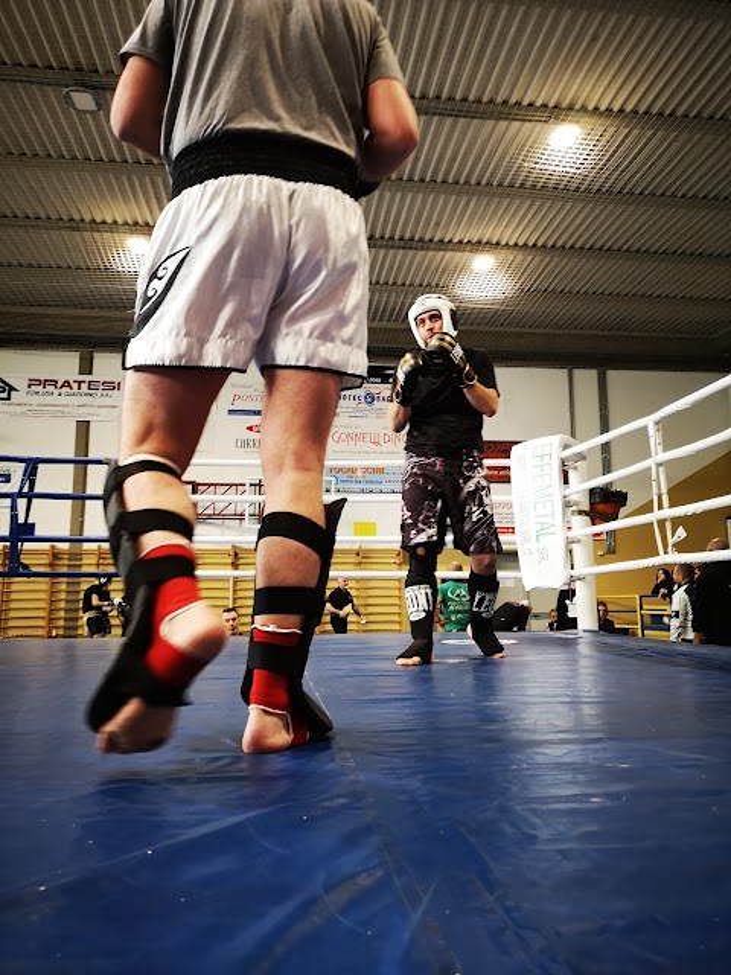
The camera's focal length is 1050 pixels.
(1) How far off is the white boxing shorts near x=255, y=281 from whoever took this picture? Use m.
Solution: Roughly 2.062 meters
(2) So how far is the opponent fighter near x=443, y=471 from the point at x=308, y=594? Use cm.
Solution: Roughly 232.7 centimeters
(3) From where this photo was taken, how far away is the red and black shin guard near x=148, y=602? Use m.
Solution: Roughly 1.794 meters
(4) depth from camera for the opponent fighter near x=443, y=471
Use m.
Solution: Roughly 4.365 meters
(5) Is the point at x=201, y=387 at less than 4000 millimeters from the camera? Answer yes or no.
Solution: Yes
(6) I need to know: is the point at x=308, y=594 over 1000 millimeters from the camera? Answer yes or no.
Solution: Yes
